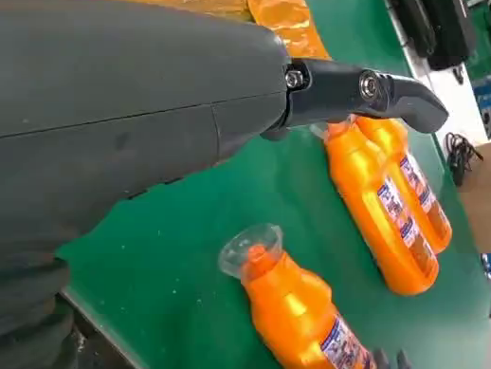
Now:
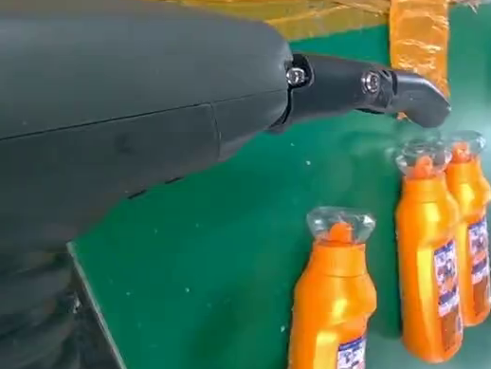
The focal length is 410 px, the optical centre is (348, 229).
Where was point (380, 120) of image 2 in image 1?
hidden
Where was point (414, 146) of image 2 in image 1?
hidden
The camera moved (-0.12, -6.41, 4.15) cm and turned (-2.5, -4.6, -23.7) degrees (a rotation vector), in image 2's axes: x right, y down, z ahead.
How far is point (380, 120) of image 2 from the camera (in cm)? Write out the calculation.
Same point in image 1: hidden, so can't triangulate
Estimated depth ~ 40.6 cm
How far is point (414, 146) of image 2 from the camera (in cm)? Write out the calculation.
Same point in image 1: hidden, so can't triangulate
Estimated depth ~ 43.7 cm
